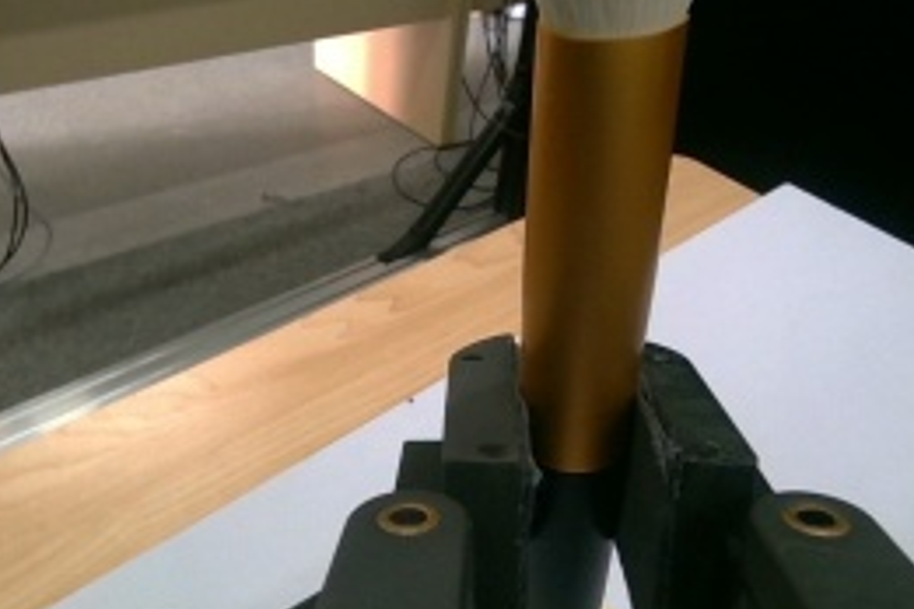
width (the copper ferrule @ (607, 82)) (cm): 1.4
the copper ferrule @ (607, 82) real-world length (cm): 4.8
